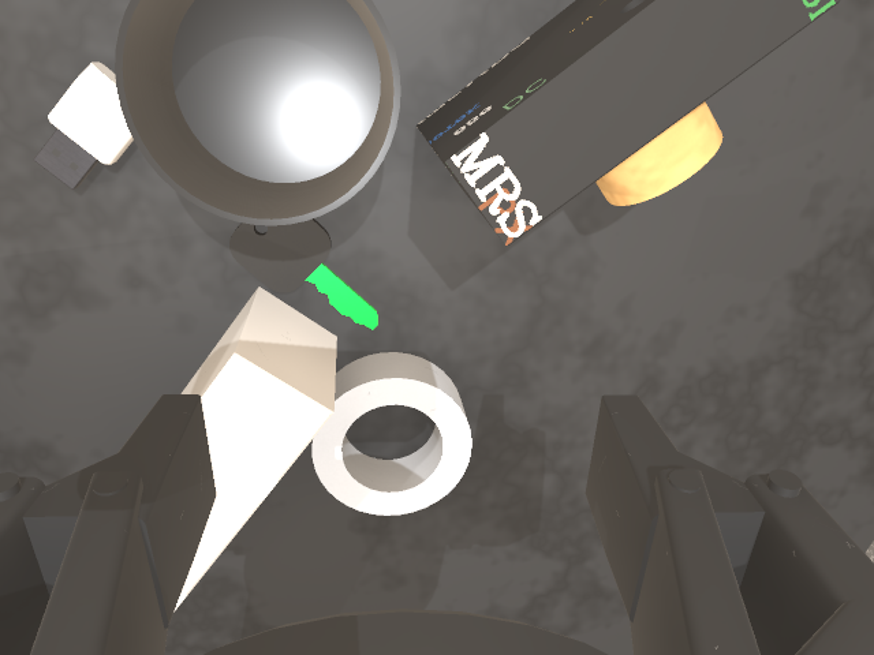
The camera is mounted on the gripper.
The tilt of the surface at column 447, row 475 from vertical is 90 deg.
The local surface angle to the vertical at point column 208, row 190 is 1 deg.
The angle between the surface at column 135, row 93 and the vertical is 1 deg.
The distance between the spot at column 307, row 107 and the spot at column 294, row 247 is 0.041 m.
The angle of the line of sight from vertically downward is 23 deg.
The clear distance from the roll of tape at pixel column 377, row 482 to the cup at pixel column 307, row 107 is 0.058 m.
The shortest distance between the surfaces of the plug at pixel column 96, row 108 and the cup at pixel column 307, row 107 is 0.007 m.
